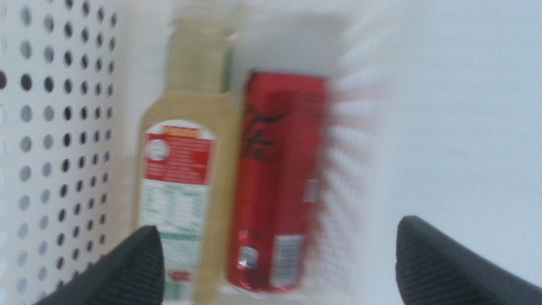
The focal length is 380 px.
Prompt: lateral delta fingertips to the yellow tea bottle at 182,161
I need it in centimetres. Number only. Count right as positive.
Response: -5.5

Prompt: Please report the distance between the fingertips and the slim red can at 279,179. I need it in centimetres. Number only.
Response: 12.5

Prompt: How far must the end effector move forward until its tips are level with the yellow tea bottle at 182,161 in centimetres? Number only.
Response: 10.3

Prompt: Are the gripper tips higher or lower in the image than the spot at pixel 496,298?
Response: higher

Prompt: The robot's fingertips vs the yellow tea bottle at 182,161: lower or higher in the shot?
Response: lower

